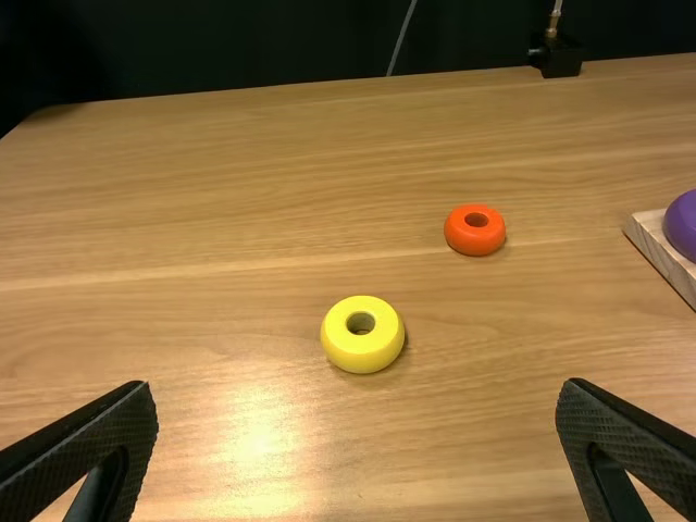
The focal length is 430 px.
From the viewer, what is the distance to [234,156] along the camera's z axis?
0.435 m

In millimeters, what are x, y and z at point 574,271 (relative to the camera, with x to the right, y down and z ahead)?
(152, 8, 288)

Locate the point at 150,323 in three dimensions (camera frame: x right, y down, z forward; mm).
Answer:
(-131, 42, 276)

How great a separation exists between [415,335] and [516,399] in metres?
0.065

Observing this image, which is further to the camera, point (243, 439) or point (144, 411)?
point (243, 439)

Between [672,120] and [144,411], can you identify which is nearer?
[144,411]

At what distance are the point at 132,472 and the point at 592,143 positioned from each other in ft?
1.509

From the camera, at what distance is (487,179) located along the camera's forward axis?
0.375 m

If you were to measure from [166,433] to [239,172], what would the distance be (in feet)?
0.848

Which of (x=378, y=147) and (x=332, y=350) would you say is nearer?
(x=332, y=350)

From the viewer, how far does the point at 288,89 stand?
0.557m

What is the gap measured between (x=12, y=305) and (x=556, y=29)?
25.49 inches

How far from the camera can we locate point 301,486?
0.197 m

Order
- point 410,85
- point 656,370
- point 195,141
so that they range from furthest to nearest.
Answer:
1. point 410,85
2. point 195,141
3. point 656,370

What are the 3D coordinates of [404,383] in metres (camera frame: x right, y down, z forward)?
(0.029, 0.068, 0.233)

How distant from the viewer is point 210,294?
0.293 m

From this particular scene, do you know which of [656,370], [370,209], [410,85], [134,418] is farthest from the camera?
[410,85]

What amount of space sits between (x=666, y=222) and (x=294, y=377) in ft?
0.839

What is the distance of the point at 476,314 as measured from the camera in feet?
0.870

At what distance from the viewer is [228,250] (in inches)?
12.82

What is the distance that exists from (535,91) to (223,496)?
52.0cm

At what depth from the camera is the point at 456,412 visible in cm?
21.9

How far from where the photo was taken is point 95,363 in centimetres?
25.6
